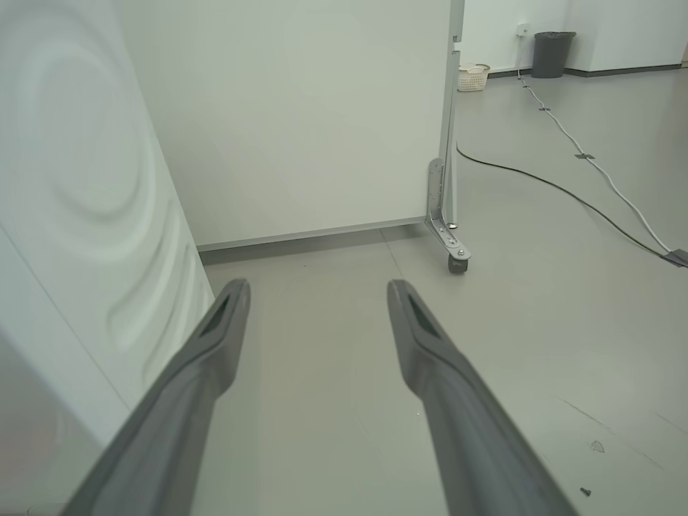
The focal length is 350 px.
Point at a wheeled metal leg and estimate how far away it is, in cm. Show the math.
Pixel: (459, 253)
Edge pixels: (428, 172), (458, 273)
Span in pixels = √((458 - 428)² + (273 - 172)²) = 105 px
Real span ≈ 26.7 cm
Distance = focal length × real span / span in pixels = 350 × 26.7 / 105 = 89.0 cm
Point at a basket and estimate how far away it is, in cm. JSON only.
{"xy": [471, 76], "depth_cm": 250.2}
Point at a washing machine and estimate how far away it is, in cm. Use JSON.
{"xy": [29, 294], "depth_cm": 26.8}
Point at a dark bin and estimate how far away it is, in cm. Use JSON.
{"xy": [551, 41], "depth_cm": 252.8}
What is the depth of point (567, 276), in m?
0.822
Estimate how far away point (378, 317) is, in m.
0.784
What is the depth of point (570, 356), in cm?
64.4
